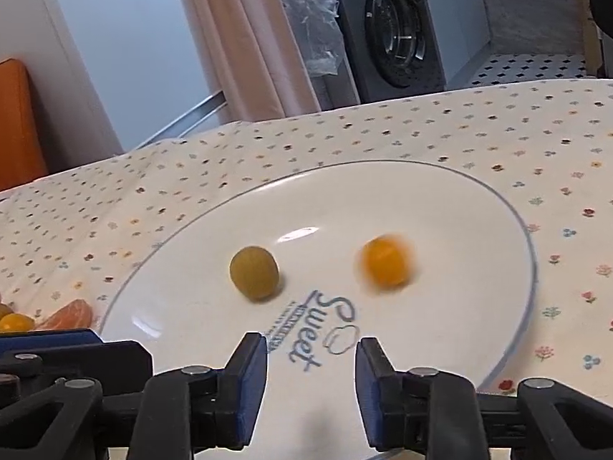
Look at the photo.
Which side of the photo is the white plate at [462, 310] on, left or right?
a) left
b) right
b
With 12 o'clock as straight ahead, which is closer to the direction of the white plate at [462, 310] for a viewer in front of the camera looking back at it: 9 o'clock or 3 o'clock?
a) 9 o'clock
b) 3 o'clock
a
